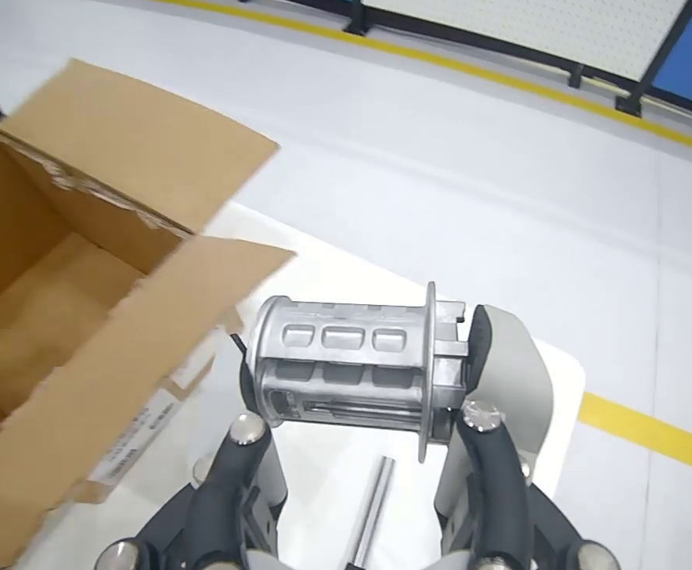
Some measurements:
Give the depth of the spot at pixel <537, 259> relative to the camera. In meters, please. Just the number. 1.291
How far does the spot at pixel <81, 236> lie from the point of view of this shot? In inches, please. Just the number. 20.9
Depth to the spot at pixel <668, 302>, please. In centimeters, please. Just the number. 121.1
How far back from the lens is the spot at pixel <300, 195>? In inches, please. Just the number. 56.9
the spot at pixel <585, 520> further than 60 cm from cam yes
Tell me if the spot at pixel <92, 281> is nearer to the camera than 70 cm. yes
